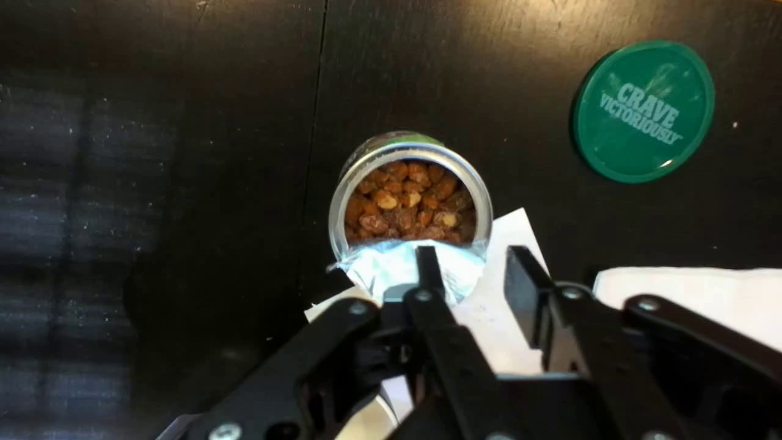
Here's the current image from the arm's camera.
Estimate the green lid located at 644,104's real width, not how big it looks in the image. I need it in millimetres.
The green lid located at 644,104: about 88 millimetres.
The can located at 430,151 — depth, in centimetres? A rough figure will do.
Somewhere near 22 centimetres.
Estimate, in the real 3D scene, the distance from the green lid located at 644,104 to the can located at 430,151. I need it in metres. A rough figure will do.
The distance is about 0.15 metres.
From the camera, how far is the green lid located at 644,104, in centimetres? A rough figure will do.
That's 28 centimetres.
